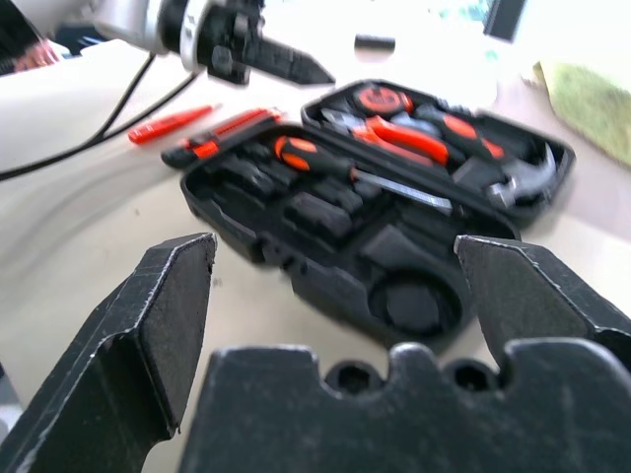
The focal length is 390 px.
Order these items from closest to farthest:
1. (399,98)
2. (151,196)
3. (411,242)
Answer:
(411,242)
(151,196)
(399,98)

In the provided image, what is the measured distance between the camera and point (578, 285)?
0.066 metres

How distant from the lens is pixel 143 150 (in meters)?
0.391

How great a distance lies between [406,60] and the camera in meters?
0.550

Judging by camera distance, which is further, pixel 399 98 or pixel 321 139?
pixel 399 98

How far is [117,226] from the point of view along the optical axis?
31.3cm

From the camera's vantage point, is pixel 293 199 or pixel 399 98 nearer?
pixel 293 199

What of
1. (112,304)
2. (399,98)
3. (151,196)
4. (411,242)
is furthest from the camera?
(399,98)

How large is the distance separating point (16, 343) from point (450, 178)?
1.042 ft

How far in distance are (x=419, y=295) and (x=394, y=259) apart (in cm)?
2.7

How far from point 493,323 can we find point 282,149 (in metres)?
0.285

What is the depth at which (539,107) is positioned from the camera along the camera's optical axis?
458 mm

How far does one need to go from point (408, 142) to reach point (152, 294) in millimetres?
334

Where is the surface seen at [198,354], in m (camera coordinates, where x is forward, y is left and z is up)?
(0.084, 0.025, -0.026)

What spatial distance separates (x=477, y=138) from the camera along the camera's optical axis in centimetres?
35.1

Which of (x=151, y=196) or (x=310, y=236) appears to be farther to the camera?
(x=151, y=196)

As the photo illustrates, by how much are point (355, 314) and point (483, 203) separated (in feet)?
0.453

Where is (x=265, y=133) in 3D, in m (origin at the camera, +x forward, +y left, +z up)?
(0.370, 0.044, 0.097)

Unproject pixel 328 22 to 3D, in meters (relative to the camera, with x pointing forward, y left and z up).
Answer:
(0.640, -0.028, 0.355)

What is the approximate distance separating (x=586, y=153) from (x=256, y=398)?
0.446 meters

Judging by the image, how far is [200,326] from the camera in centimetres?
8.8

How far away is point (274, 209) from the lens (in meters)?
0.299

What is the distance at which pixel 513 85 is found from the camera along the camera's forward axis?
509 mm
